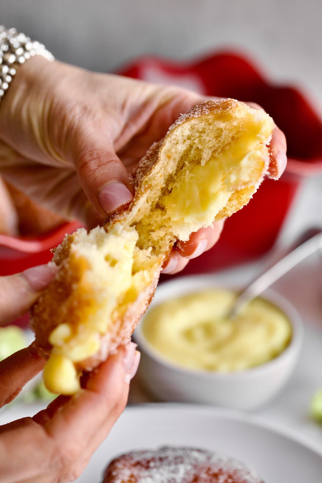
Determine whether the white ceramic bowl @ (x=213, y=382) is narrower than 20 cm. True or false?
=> true
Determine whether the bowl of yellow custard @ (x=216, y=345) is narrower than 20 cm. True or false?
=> true
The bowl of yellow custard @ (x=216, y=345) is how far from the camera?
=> around 45.5 cm
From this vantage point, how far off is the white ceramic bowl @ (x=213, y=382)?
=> around 41.7 cm
